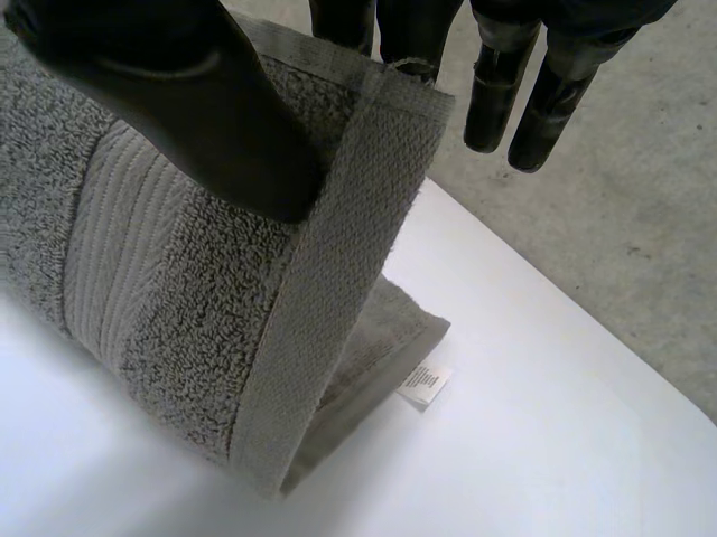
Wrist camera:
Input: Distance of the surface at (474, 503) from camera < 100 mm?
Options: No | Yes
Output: No
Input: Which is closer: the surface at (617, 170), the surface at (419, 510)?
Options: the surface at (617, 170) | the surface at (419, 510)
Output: the surface at (419, 510)
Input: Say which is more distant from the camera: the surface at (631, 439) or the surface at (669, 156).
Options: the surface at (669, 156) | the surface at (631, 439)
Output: the surface at (669, 156)
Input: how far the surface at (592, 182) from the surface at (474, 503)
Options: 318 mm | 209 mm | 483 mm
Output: 483 mm
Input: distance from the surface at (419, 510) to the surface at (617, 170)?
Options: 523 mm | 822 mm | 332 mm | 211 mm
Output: 523 mm
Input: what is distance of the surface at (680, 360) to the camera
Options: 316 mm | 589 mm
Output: 589 mm
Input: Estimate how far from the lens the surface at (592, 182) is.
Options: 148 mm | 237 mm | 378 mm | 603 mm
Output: 603 mm
